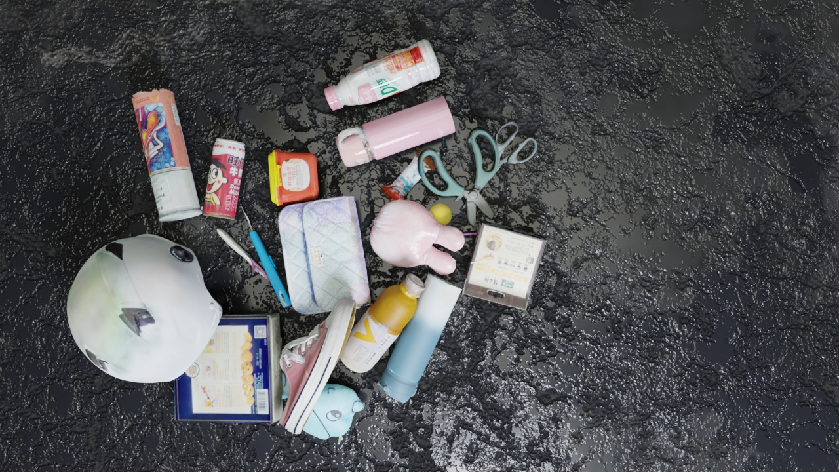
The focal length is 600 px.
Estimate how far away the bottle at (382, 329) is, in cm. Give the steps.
Edges: (418, 277), (348, 368)
True size ≈ 19.2 cm
Size in pixels = √((418 - 348)² + (368 - 277)²) = 115 px
Depth = focal length · true size / size in pixels = 600 · 19.2 / 115 = 100.2 cm
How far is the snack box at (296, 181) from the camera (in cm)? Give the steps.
Edges: (279, 150), (279, 206)
True size ≈ 9.4 cm
Size in pixels = 206 - 150 = 56 px
Depth = focal length · true size / size in pixels = 600 · 9.4 / 56 = 100.7 cm
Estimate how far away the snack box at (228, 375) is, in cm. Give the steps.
Edges: (228, 315), (228, 422)
True size ≈ 18.2 cm
Size in pixels = 422 - 315 = 107 px
Depth = focal length · true size / size in pixels = 600 · 18.2 / 107 = 102.1 cm
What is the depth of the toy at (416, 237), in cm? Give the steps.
Edges: (374, 219), (460, 249)
True size ≈ 15.6 cm
Size in pixels = √((460 - 374)² + (249 - 219)²) = 91 px
Depth = focal length · true size / size in pixels = 600 · 15.6 / 91 = 102.9 cm
